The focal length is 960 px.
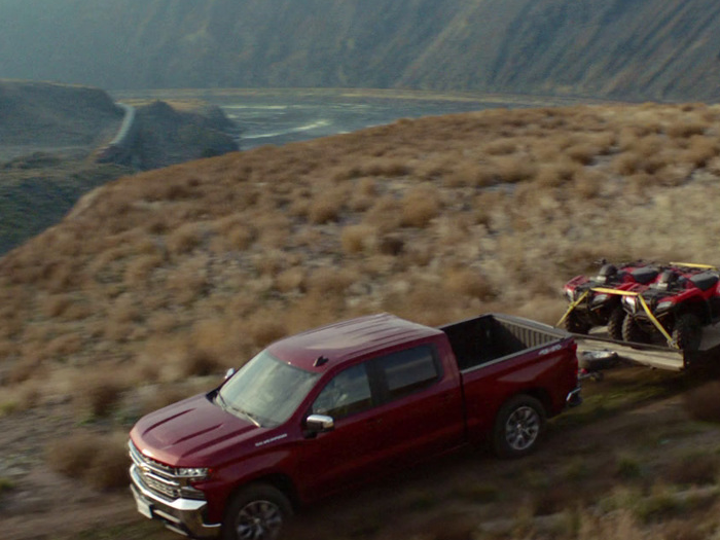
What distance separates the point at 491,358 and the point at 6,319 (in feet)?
50.4

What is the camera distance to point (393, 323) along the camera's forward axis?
10.5 meters

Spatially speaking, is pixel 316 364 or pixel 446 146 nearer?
pixel 316 364

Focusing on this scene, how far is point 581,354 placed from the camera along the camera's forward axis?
39.1 ft

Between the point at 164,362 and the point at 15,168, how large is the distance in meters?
62.7

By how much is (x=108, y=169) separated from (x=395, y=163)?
159 feet

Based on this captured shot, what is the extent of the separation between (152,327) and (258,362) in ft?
36.1

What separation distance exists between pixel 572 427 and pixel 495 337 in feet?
4.57

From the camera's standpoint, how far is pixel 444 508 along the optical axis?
934 cm

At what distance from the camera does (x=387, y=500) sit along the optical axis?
9.68 meters

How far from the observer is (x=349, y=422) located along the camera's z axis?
9.20 metres

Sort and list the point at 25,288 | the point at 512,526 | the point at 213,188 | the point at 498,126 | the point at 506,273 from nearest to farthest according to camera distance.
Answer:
the point at 512,526 < the point at 506,273 < the point at 25,288 < the point at 213,188 < the point at 498,126

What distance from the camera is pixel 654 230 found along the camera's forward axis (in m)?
21.7

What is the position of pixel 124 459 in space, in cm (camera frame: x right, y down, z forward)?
(-264, 213, 1090)

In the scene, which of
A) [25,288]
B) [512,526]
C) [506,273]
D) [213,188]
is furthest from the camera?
[213,188]

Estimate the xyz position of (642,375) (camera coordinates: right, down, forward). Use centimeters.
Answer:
(377, 141, 1259)

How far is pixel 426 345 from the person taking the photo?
984 cm

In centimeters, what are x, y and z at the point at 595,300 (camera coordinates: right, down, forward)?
(320, 42, 1289)

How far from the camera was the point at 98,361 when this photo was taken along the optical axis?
19.0 meters

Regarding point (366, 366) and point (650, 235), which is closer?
point (366, 366)

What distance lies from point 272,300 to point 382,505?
1181 centimetres

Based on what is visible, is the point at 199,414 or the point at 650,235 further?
the point at 650,235

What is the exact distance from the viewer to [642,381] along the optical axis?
12384 millimetres
